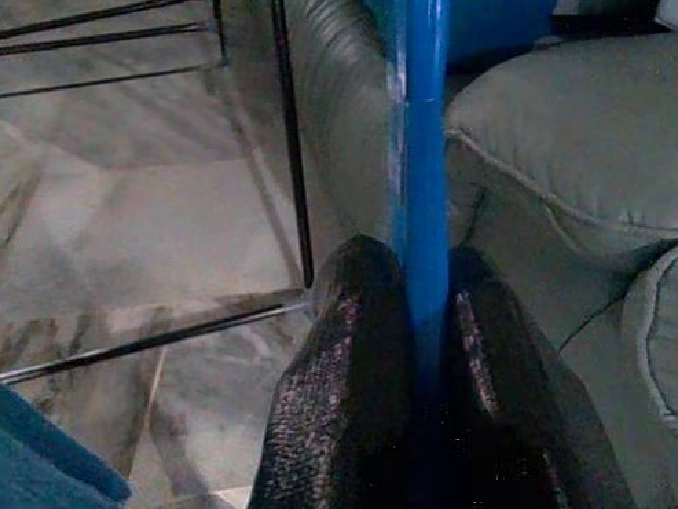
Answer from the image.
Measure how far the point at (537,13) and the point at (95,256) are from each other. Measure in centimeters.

75.7

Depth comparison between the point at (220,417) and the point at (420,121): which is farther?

point at (220,417)

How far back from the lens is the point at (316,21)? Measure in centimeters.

67.9

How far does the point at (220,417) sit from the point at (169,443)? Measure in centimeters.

7.3

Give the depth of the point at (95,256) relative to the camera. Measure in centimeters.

93.2

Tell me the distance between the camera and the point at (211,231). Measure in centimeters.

98.0

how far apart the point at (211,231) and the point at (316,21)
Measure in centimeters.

43.4

